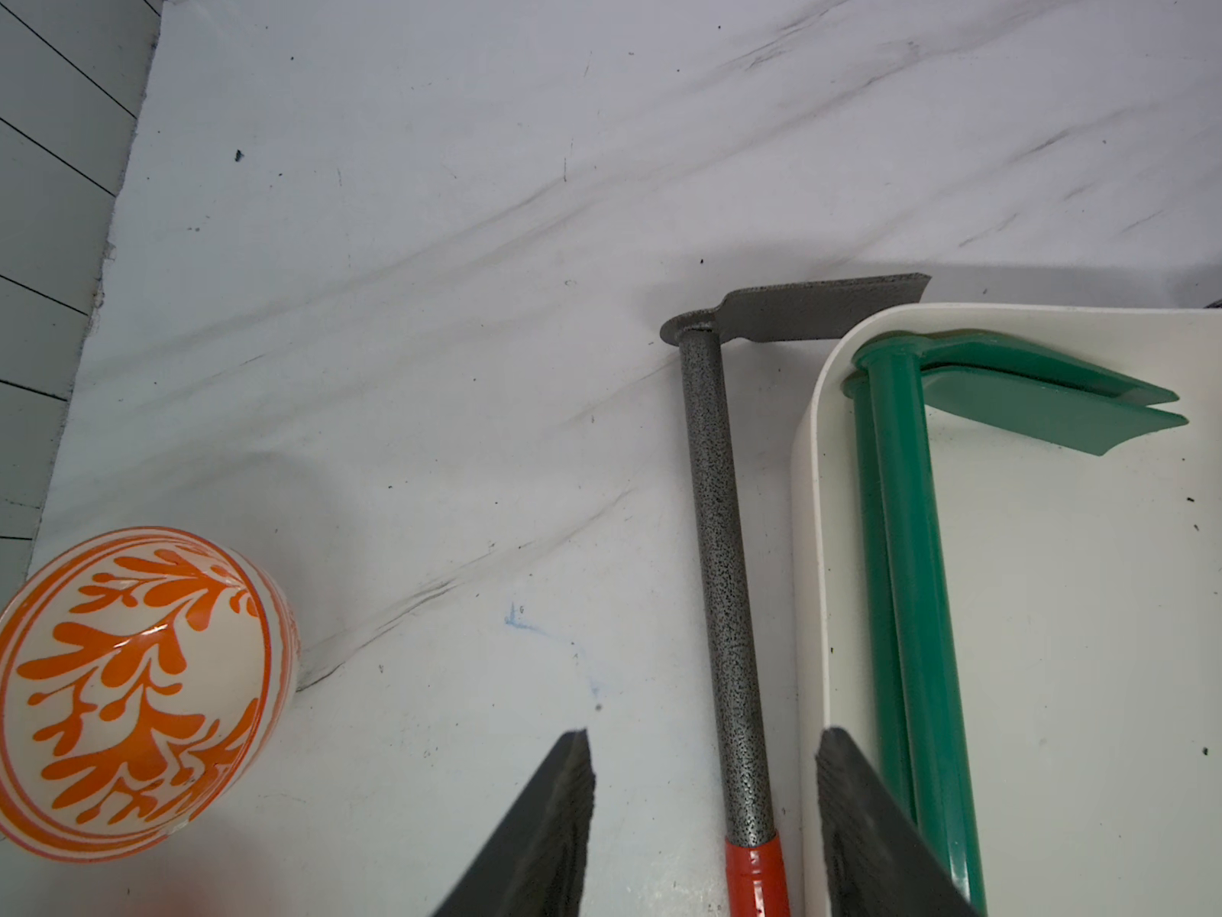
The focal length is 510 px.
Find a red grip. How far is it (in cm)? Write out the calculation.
Position in the image: (754, 864)
Opposite edges: (727, 883), (785, 876)
Size in pixels = sqrt((785 - 727)^2 + (883 - 876)^2) = 58 px
True size: about 2.6 cm
Depth = focal length * true size / size in pixels = 510 * 2.6 / 58 = 22.9 cm
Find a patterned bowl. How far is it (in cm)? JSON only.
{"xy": [137, 660], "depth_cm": 23.1}
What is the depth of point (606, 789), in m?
0.246
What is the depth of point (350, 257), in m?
0.295
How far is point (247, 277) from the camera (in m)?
0.290
